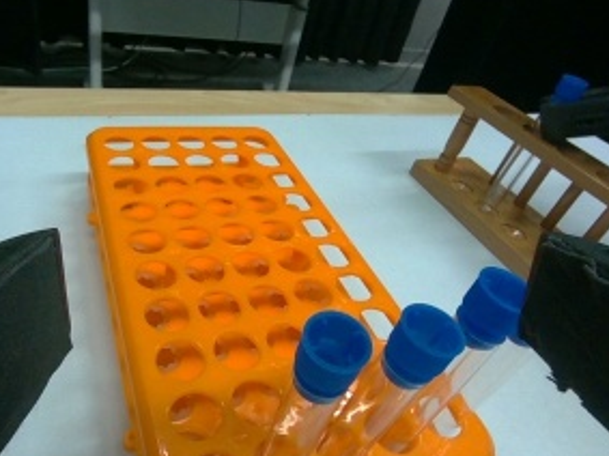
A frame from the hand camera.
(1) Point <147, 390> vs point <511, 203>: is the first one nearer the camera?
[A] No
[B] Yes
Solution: B
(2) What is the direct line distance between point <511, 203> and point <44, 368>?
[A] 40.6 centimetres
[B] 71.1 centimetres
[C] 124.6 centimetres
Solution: A
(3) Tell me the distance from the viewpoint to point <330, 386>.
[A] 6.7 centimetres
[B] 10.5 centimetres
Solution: B
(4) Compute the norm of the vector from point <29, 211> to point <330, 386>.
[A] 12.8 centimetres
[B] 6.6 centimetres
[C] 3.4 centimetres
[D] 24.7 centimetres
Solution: D
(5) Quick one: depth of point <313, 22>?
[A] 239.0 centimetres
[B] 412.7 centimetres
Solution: A
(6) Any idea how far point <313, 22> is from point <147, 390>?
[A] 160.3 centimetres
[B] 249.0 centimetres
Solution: B
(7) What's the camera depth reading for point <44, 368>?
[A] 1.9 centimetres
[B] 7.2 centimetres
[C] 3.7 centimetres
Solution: B
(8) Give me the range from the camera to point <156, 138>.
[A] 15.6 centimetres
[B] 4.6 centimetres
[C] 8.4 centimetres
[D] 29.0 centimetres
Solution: D
